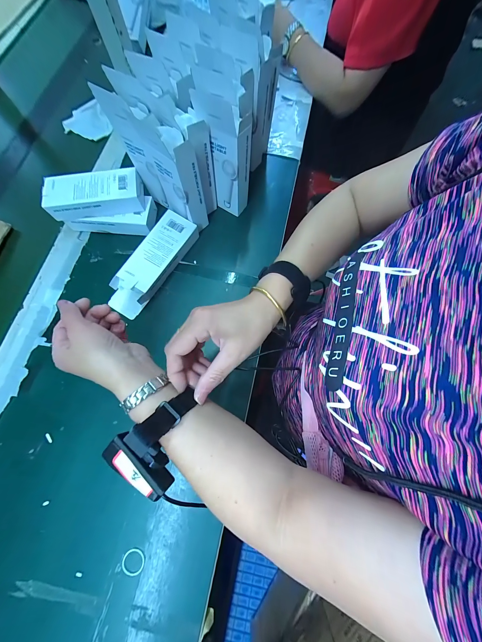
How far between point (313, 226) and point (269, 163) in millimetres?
325

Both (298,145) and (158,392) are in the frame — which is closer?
(158,392)

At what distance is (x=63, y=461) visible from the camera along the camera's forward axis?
367mm

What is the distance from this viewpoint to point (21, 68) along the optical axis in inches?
37.71

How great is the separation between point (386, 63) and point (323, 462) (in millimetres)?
787

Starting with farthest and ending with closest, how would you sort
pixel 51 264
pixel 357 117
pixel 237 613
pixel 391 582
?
pixel 357 117, pixel 237 613, pixel 51 264, pixel 391 582

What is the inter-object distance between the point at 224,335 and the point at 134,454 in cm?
14.1

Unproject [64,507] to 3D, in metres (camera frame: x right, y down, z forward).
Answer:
(-0.263, 0.278, 0.349)

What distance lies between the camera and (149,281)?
16.32 inches

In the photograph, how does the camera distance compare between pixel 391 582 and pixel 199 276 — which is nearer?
pixel 391 582

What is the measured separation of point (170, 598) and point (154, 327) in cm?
39.7

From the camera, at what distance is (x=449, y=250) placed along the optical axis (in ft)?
0.531

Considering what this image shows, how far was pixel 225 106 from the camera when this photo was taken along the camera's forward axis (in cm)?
30.0

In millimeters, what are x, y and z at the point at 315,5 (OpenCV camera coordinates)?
(224, -949, 704)

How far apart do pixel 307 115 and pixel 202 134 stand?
0.390 meters

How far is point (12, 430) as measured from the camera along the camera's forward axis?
14.79 inches

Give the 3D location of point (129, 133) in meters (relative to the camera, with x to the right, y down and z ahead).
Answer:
(-0.165, -0.278, 0.346)

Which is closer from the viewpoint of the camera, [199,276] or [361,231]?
[361,231]

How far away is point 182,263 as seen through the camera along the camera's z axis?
464 millimetres

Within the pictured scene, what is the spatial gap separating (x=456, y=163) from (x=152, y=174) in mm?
414

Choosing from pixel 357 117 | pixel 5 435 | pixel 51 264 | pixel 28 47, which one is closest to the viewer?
pixel 5 435

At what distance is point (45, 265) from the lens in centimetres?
46.5

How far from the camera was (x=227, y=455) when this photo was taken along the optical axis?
0.734 feet
